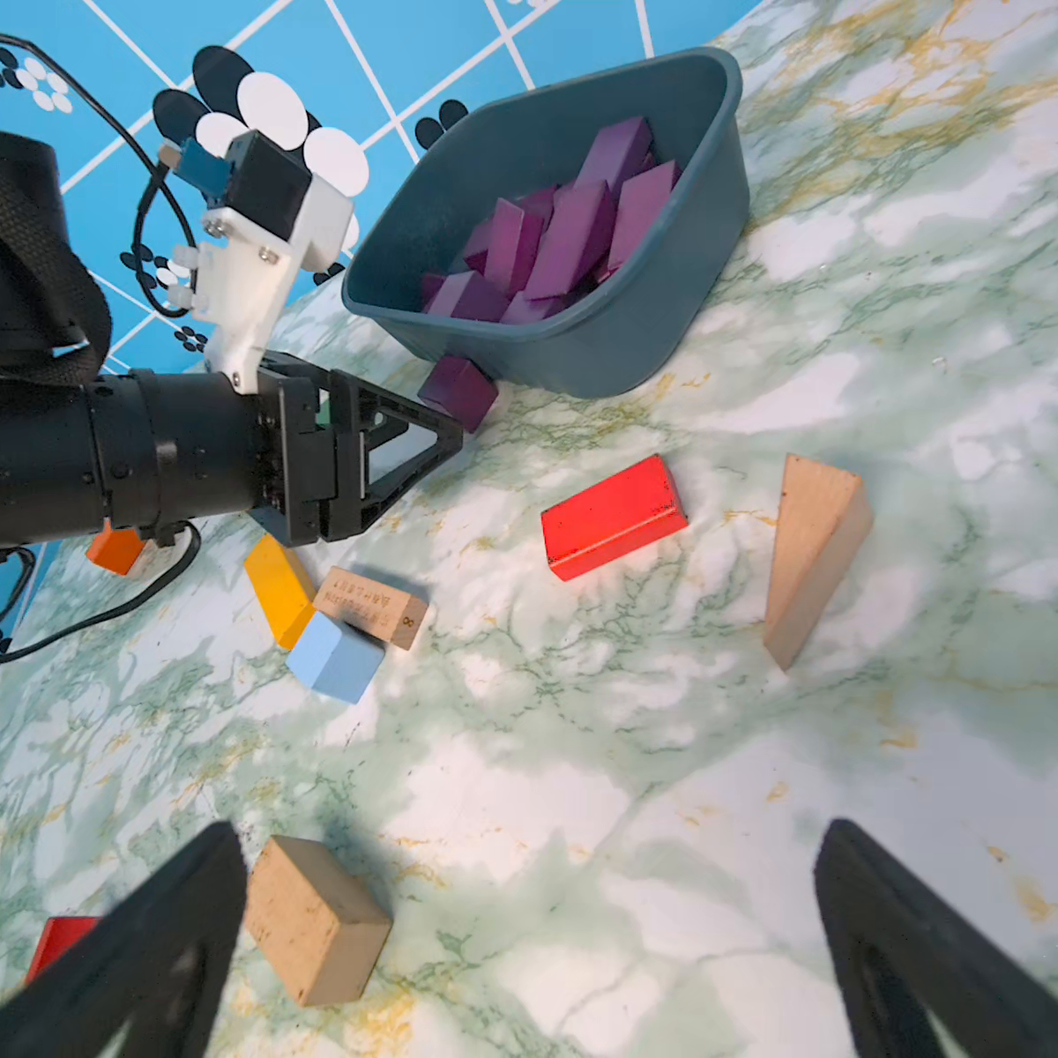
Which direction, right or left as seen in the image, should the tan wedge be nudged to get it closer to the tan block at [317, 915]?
left
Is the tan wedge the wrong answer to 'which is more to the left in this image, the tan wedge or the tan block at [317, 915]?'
yes
